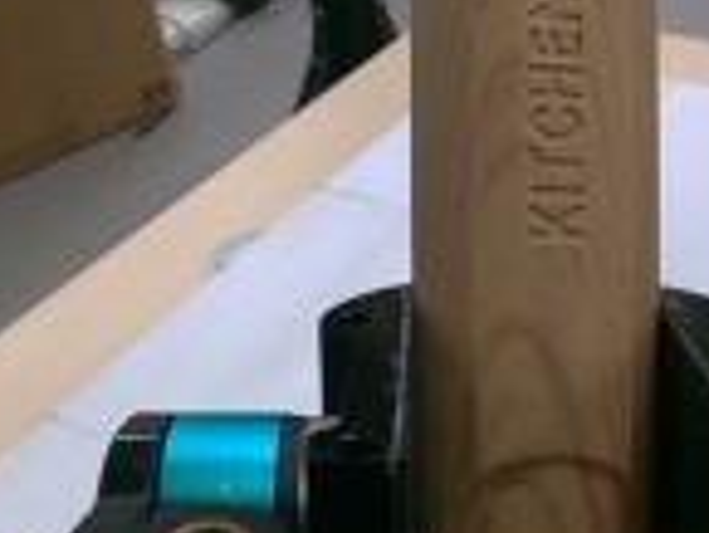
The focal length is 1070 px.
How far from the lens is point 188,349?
491 mm

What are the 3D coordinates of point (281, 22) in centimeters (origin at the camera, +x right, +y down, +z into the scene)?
(-15.7, -54.1, 241.5)

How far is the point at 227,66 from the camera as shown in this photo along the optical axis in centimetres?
225.6

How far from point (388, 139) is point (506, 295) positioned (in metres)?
0.552

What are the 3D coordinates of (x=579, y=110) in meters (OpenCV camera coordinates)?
(0.018, -0.012, 0.085)

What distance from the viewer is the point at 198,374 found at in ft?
1.558

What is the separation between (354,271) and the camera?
0.526m

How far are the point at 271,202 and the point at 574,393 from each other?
1.765 ft

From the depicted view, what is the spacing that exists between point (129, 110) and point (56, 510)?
1.684 m

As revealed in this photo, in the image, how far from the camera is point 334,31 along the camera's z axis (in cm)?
155.2

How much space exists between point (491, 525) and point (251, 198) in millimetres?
547

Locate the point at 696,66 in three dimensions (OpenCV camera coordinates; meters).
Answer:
(0.223, -0.130, 0.684)

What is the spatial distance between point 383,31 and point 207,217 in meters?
1.015

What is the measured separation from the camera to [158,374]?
1.570 feet

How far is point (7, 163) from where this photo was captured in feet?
6.312

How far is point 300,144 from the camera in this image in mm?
670

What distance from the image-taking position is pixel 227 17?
240.4 centimetres
